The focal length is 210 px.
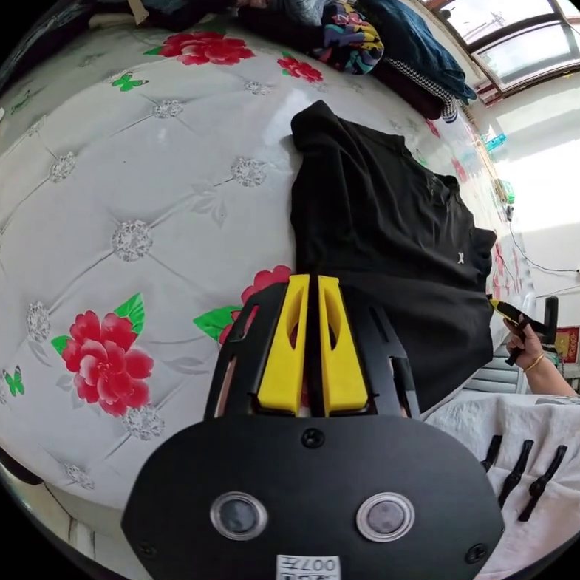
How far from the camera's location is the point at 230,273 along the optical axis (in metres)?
0.166

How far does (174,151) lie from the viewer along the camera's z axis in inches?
5.90

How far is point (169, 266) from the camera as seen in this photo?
14.7cm

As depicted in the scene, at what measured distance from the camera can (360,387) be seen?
6.4 cm

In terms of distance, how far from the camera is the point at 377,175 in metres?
0.233

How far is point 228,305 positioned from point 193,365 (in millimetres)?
55

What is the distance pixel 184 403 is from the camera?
13.9cm

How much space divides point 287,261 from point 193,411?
5.87 inches

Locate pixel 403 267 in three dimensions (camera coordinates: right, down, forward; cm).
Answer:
(14.6, -2.8, 24.4)

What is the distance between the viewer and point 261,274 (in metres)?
0.176

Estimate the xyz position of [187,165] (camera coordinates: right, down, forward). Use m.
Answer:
(-0.095, -0.108, 0.155)

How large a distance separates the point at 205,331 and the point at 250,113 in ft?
0.753

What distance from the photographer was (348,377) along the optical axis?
0.223 feet

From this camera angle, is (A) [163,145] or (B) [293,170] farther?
(B) [293,170]

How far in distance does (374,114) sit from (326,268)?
33.7cm

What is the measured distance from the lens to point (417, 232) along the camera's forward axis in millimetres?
263

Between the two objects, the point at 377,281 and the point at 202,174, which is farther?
the point at 377,281

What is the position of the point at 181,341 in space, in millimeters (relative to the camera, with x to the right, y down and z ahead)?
(-83, 39, 146)

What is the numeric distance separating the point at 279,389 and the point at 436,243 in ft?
1.136

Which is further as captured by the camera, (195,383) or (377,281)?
(377,281)
